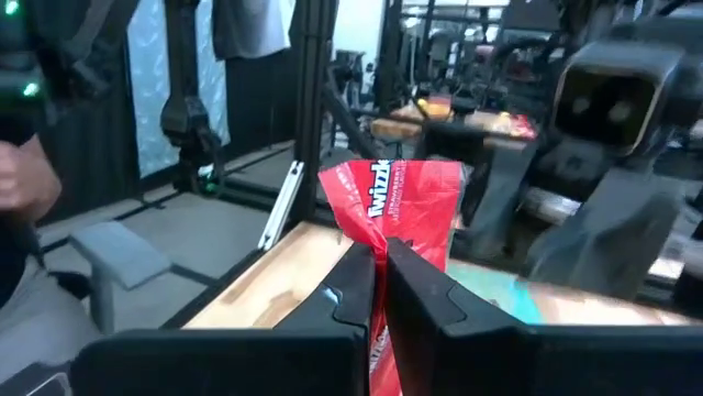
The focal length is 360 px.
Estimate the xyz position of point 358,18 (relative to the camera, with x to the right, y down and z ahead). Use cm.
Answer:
(7.0, -139.8, 280.8)

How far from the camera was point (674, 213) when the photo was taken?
5.85 inches

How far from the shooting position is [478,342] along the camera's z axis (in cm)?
4.6

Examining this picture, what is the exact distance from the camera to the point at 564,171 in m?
0.190

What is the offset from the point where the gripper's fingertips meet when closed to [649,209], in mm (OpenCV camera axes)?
(116, -13, 40)

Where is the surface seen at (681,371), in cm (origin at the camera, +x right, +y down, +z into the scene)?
(3.5, 1.8, 3.7)

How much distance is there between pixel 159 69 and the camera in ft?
7.871

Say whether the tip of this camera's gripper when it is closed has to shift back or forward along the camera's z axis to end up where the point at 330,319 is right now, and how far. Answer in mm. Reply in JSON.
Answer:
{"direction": "back", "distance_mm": 49}

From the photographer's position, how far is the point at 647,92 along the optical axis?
165 mm

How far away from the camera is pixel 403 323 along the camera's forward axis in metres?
0.079

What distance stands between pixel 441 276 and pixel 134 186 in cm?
280.3

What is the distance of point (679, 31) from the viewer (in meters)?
0.200

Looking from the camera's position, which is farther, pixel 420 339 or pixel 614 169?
pixel 614 169

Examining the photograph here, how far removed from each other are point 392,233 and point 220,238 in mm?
2155

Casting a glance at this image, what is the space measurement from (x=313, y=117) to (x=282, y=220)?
0.171 m

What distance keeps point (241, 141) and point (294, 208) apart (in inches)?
114.21

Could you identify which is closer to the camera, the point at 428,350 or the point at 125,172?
the point at 428,350

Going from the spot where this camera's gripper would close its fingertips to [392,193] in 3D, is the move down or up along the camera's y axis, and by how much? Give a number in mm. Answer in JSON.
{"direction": "up", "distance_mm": 19}

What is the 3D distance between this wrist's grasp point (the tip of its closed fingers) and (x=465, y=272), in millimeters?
342

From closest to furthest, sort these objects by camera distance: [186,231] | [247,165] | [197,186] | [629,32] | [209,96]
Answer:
1. [629,32]
2. [197,186]
3. [186,231]
4. [209,96]
5. [247,165]

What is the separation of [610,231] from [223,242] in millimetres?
2098

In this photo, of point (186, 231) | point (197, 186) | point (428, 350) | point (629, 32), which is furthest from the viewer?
point (186, 231)

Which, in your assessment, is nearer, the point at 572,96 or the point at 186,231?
the point at 572,96

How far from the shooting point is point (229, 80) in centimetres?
304.6

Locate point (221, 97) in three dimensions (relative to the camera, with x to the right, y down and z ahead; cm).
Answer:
(-109.5, -84.0, 304.6)

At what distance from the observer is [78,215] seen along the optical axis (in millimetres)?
2138

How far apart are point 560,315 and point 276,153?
11.254 feet
